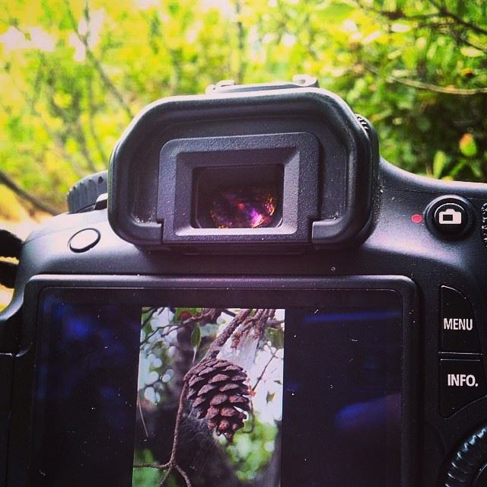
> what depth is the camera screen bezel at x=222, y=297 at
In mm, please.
187
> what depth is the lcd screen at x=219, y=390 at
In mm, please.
185
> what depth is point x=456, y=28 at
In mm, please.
220
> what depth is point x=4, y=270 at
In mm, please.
218
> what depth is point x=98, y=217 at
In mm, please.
203
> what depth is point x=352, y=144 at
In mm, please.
179
